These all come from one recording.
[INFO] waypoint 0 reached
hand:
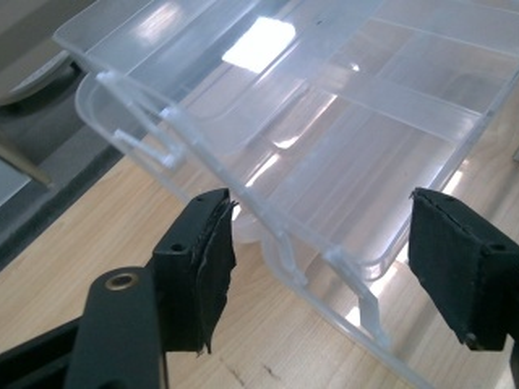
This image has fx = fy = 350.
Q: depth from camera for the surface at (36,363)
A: 6.5 cm
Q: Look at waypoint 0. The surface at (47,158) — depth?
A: 147.7 cm
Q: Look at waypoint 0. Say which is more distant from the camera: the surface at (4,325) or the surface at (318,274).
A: the surface at (4,325)
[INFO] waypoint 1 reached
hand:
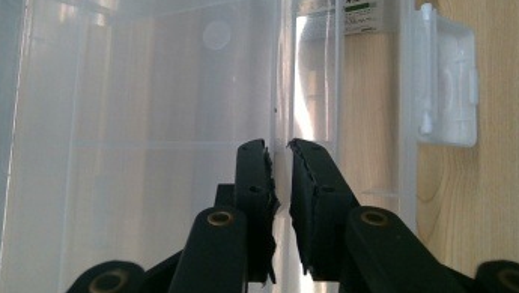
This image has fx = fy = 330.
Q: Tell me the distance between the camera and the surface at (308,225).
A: 7.8 cm
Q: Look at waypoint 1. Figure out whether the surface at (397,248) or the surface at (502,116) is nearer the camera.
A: the surface at (397,248)
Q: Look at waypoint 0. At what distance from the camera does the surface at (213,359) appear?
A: 29.2 cm
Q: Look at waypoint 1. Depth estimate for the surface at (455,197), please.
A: 23.4 cm
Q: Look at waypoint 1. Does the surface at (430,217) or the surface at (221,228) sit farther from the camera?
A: the surface at (430,217)
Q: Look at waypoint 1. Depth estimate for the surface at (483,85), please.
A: 23.0 cm
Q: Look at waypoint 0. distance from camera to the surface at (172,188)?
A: 38.1 cm
